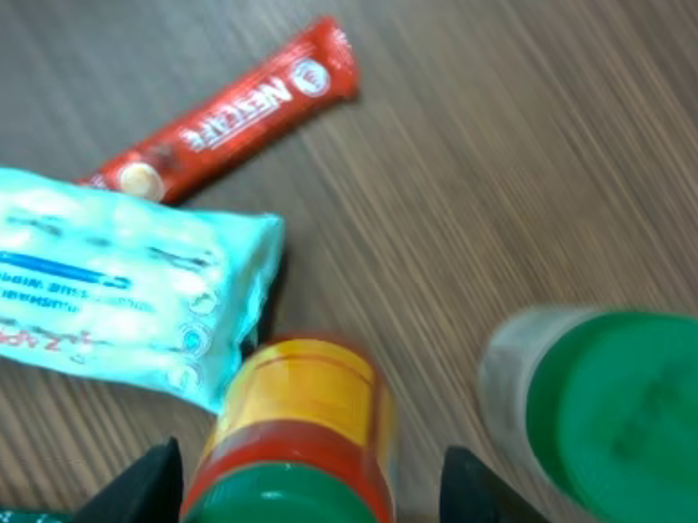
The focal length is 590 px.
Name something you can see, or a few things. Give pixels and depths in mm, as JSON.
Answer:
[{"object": "bottle", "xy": [302, 451], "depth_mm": 91}, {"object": "green-lidded jar", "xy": [635, 415], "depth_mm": 174}]

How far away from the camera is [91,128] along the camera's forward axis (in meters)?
0.248

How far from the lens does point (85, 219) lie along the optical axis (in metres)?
0.214

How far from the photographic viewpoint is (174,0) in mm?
254

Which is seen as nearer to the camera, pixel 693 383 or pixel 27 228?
pixel 693 383

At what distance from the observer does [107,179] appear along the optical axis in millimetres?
235

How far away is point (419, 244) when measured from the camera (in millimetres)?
257

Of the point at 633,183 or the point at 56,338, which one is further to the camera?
the point at 633,183

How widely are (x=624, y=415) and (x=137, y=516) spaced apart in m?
0.148

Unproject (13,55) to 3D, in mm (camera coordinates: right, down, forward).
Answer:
(-148, -91, 247)

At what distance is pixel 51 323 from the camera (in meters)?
0.208

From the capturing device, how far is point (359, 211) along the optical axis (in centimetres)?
25.6

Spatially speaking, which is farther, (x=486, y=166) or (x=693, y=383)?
(x=486, y=166)

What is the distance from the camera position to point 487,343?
0.835 ft

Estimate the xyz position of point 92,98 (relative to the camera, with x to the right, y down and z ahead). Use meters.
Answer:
(-0.112, -0.072, 0.249)

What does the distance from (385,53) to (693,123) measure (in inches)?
5.59

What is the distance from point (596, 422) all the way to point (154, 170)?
18.5 cm

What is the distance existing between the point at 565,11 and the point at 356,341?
6.91 inches
